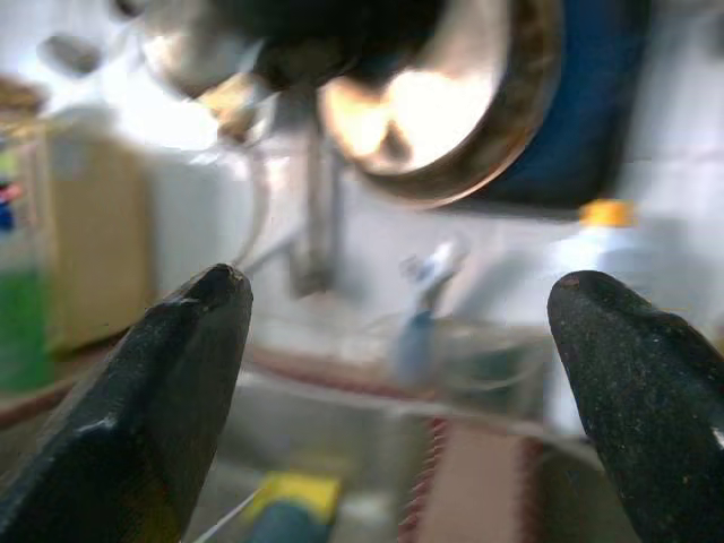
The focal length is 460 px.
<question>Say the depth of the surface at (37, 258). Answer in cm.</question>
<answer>I'd estimate 48.8 cm.</answer>
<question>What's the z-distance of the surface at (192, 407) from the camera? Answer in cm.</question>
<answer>Somewhere near 7.0 cm.</answer>
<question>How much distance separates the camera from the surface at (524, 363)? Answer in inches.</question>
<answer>Somewhere near 17.5 in.</answer>
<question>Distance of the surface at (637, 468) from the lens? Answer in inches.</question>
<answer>Close to 2.8 in.</answer>
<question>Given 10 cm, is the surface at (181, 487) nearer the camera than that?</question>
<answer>Yep.</answer>
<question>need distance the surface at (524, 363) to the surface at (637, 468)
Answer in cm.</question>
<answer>Somewhere around 39.8 cm.</answer>
